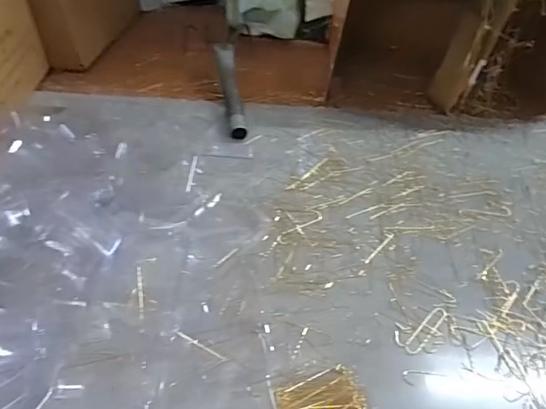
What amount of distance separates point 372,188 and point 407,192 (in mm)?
45

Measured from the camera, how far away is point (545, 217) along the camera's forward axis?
1.756 ft

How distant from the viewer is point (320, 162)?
604 millimetres

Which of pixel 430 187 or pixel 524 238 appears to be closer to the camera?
pixel 524 238

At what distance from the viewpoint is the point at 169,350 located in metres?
0.399

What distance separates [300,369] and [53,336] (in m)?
0.216

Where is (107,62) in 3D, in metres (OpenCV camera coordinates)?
(-0.279, -0.242, 0.812)

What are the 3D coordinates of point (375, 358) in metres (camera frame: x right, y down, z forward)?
(0.092, 0.138, 0.393)

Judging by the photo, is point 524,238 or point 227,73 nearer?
point 524,238

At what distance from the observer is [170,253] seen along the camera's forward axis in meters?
0.452

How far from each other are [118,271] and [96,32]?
0.531 metres

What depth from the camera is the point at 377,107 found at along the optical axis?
71.3 cm

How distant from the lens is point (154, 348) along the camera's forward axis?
1.314 feet

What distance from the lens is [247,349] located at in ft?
1.315

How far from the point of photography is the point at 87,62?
79.4 centimetres

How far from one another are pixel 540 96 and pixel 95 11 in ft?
2.397

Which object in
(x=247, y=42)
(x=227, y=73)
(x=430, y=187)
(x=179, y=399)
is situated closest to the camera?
(x=179, y=399)

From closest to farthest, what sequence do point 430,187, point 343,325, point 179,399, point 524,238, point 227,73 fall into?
point 179,399 < point 343,325 < point 524,238 < point 430,187 < point 227,73

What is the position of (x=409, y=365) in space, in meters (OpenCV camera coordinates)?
(0.122, 0.143, 0.388)

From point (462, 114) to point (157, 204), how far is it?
493 mm

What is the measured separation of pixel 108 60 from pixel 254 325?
0.596 m

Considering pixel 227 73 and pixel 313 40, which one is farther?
pixel 313 40

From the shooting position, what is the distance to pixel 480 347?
40.3 cm
